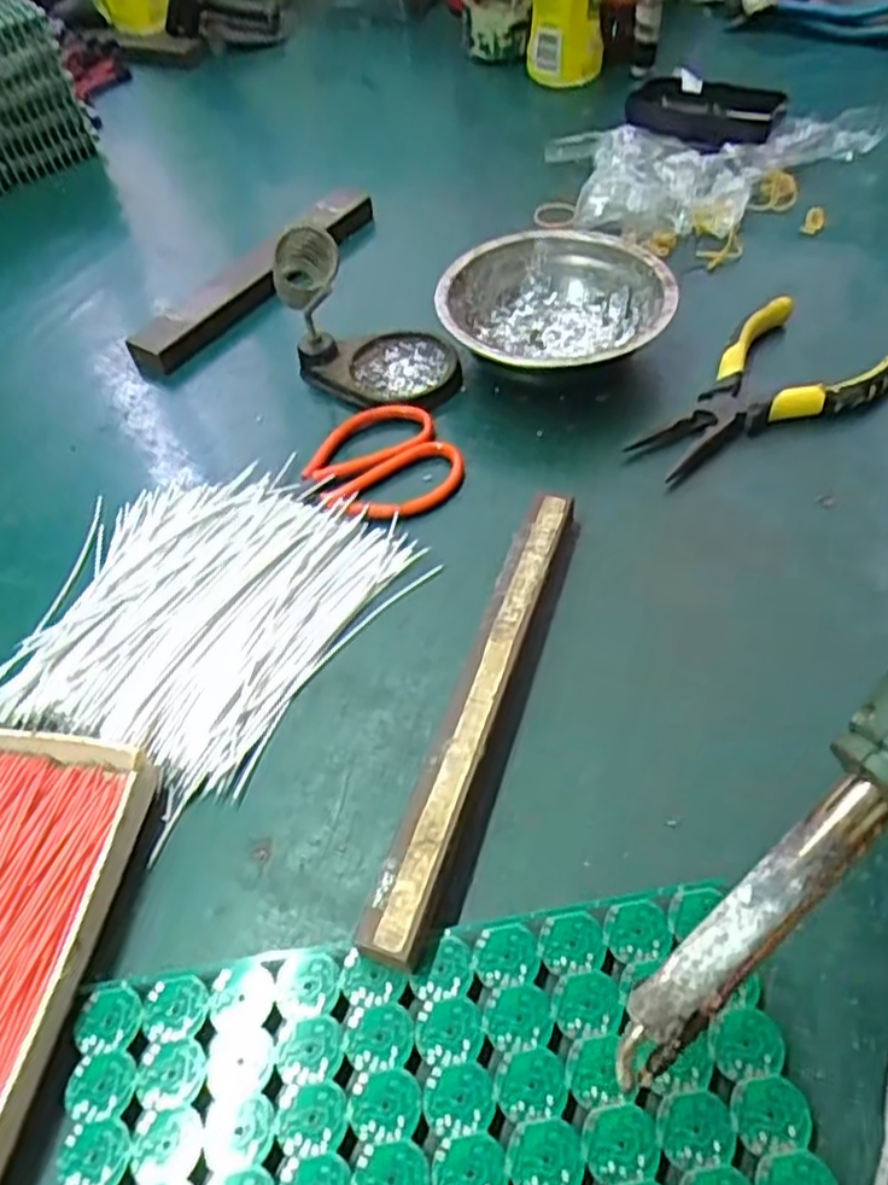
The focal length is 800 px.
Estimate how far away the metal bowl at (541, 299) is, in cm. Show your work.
Endpoints: (433, 299), (679, 299)
Actual size ≈ 14.2 cm
Size in the image = 679 − 433 = 246 px
Depth = focal length × actual size ÷ size in the image = 800 × 14.2 ÷ 246 = 46.2 cm
